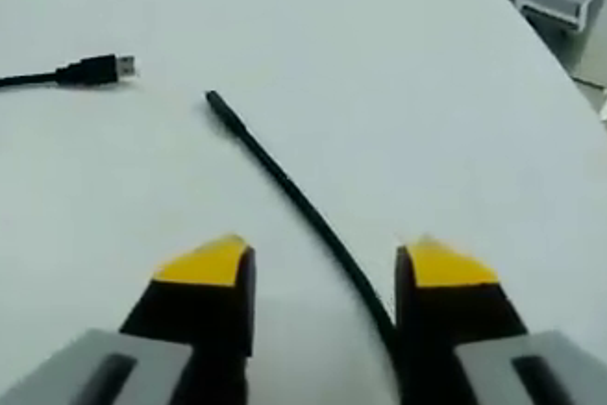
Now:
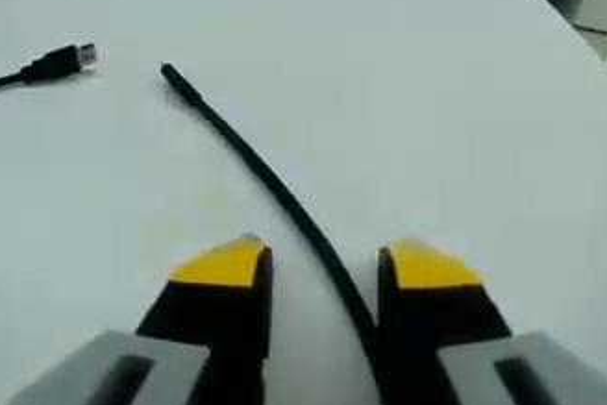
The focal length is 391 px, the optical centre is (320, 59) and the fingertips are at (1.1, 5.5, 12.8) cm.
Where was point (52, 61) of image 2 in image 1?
[89, 68]
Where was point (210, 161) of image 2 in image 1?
[243, 188]
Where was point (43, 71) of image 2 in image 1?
[78, 75]
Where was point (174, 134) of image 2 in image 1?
[208, 156]
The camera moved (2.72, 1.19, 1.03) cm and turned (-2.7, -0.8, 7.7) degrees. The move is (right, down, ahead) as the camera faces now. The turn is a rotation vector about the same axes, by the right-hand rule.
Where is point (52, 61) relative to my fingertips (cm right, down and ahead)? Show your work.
Same point in image 1: (89, 68)
Lens distortion: too large to triangulate
Depth by eye ≈ 19.5 cm
Right of the camera ≈ -16.1 cm
Down from the camera ≈ 0.2 cm
From the fingertips = (right, down, depth) - fingertips = (-16.1, 0.2, 19.5) - (1.1, 5.5, 12.8) = (-17.2, -5.3, 6.7) cm
Would the fingertips close on that exact spot? no
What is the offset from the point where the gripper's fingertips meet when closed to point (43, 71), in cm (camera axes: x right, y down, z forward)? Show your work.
Same point in image 1: (78, 75)
Lens distortion: too large to triangulate
Depth by eye ≈ 19.3 cm
Right of the camera ≈ -16.7 cm
Down from the camera ≈ 0.7 cm
From the fingertips = (right, down, depth) - fingertips = (-16.7, 0.7, 19.3) - (1.1, 5.5, 12.8) = (-17.8, -4.8, 6.5) cm
Would the fingertips close on that exact spot? no
